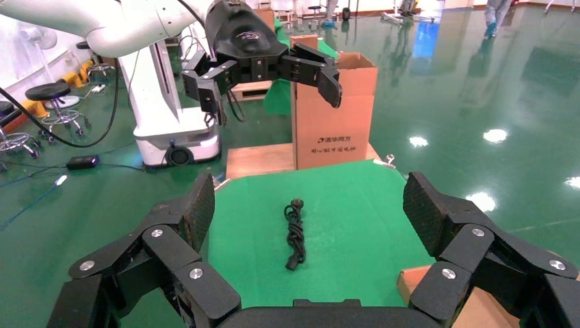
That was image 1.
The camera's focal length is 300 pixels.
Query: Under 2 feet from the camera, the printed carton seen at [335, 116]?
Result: no
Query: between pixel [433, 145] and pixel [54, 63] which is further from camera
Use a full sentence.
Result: Depth comparison of pixel [433, 145] and pixel [54, 63]: the farther is pixel [54, 63].
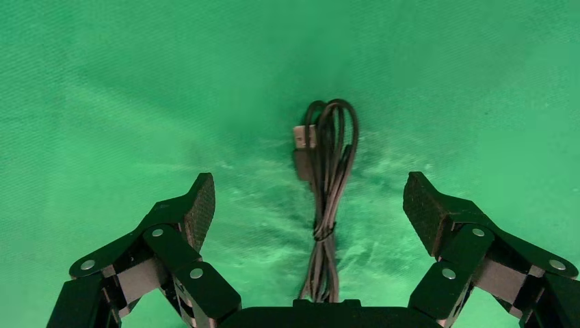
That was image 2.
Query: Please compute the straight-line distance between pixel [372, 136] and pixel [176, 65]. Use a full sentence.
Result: The direct distance between pixel [372, 136] and pixel [176, 65] works out to 0.3 feet.
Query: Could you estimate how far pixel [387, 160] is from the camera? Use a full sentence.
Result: In this image, the depth of pixel [387, 160] is roughly 0.5 feet.
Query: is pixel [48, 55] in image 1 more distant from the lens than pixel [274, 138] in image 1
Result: yes
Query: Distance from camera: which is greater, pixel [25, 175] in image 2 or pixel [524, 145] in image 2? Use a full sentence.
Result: Of pixel [25, 175] in image 2 and pixel [524, 145] in image 2, the one farther from the camera is pixel [524, 145] in image 2.
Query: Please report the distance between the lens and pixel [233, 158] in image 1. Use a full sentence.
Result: The z-distance from the camera to pixel [233, 158] in image 1 is 6.8 feet.
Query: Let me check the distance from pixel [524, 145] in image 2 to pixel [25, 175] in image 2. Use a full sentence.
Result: The 3D distance between pixel [524, 145] in image 2 and pixel [25, 175] in image 2 comes to 0.8 feet.
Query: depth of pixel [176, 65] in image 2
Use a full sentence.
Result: Relative to the camera, pixel [176, 65] in image 2 sits at a depth of 0.4 feet.
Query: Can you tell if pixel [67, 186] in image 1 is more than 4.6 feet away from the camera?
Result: yes
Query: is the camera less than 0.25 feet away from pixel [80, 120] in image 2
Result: no
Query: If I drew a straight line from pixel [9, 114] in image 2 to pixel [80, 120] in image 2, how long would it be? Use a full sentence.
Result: The segment joining pixel [9, 114] in image 2 and pixel [80, 120] in image 2 has a length of 0.1 feet.
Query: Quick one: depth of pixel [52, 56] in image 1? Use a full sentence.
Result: From the lens, pixel [52, 56] in image 1 is about 11.5 feet away.
